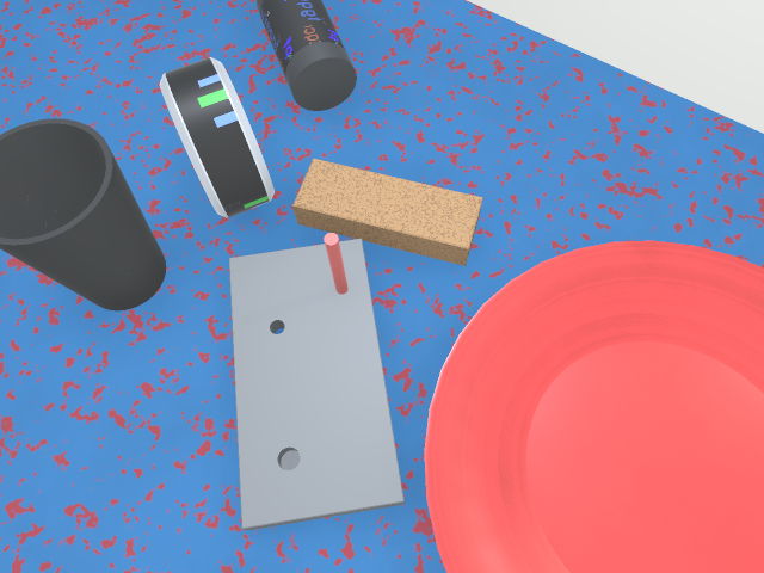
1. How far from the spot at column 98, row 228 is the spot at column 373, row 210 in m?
0.14 m.
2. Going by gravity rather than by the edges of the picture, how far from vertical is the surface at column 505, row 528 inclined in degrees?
69 deg.
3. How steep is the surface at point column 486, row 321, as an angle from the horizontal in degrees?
25 deg.
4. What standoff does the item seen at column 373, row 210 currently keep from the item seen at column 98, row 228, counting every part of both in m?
0.08 m.
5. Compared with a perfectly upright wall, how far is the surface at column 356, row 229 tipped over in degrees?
0 deg.
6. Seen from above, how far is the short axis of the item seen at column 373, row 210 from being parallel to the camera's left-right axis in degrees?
69 deg.
